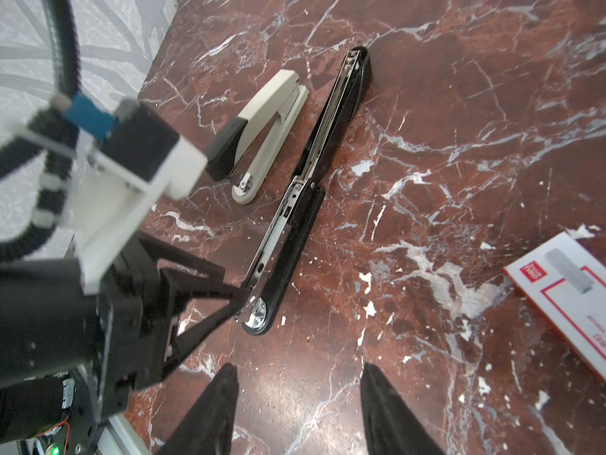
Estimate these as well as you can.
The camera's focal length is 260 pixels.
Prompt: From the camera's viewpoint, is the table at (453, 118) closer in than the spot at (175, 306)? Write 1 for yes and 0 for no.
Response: 0

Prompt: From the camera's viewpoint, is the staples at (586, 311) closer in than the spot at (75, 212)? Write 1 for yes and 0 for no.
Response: 0

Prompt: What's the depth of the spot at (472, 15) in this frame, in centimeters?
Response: 24.6 cm.

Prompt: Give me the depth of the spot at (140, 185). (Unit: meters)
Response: 0.131 m.

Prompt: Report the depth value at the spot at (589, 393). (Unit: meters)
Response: 0.149 m.

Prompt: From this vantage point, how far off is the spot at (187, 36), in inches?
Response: 20.4 in.

